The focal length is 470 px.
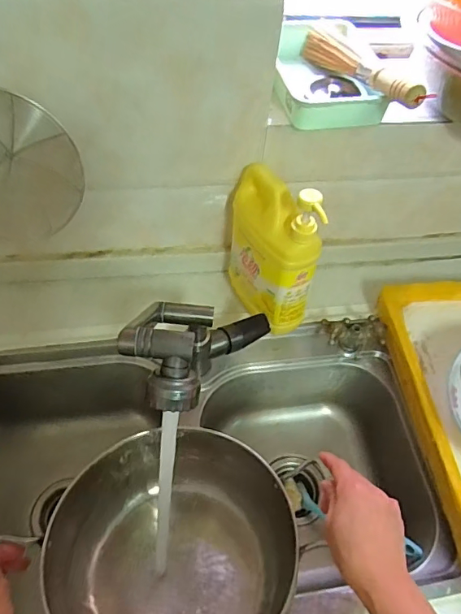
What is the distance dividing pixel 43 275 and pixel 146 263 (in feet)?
0.54

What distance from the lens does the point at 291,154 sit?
2.102 feet

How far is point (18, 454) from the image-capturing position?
78.0 cm

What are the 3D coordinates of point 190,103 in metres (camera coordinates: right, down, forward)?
(-0.046, -0.238, 0.558)

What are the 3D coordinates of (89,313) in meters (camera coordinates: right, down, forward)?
(-0.226, 0.010, 0.757)

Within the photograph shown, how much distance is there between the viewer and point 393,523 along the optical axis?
402 mm

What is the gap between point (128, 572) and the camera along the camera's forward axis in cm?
52.3

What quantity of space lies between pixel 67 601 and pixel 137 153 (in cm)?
52.1

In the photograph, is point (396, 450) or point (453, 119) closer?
point (453, 119)

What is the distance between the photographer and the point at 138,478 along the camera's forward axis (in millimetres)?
574

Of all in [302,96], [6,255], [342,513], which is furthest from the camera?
[6,255]

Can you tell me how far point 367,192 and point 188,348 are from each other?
0.44 metres

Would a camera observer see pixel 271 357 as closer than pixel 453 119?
No

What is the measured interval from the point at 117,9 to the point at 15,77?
129 mm

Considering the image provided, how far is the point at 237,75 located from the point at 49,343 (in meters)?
0.45

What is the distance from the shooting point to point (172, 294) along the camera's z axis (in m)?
0.76

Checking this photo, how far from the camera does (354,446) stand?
771 mm

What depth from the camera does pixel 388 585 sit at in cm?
35.7

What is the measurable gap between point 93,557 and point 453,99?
71.5cm

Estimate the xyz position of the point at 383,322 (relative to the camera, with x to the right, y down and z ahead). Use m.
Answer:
(0.235, 0.023, 0.716)

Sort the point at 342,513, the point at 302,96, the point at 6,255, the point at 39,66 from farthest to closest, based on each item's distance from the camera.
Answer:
the point at 6,255
the point at 302,96
the point at 39,66
the point at 342,513

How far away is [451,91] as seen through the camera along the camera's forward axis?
60.8 cm

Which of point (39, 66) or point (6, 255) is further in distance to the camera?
point (6, 255)
